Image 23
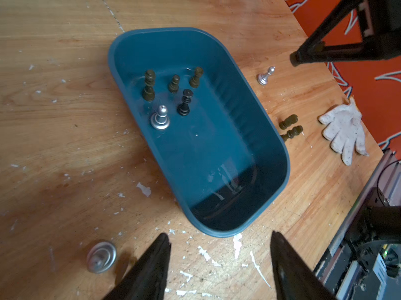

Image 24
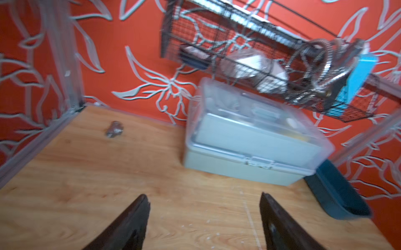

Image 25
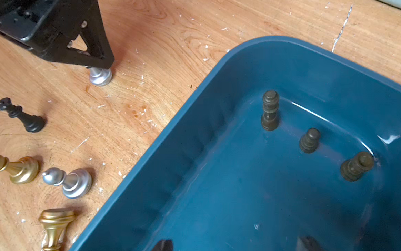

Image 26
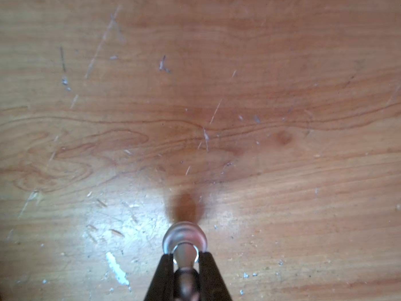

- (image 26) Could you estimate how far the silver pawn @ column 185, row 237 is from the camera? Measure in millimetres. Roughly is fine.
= 102
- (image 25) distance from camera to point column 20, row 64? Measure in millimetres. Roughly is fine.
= 336
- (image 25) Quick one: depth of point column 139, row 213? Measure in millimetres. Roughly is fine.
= 181
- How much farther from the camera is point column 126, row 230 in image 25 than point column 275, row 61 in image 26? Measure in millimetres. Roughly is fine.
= 69
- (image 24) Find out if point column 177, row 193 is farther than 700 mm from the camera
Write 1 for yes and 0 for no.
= 0
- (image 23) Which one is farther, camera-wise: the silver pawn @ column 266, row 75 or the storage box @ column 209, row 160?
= silver pawn
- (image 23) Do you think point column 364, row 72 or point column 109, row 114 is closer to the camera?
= point column 109, row 114
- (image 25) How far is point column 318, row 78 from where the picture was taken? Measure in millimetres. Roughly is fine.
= 179
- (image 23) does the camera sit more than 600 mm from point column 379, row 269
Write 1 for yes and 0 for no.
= 0
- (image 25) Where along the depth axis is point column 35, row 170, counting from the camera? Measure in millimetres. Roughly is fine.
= 260
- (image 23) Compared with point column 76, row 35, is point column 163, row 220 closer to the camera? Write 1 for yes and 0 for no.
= 1
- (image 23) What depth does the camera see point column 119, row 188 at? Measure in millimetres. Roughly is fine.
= 208
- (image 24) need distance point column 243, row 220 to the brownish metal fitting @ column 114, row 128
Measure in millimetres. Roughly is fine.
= 442
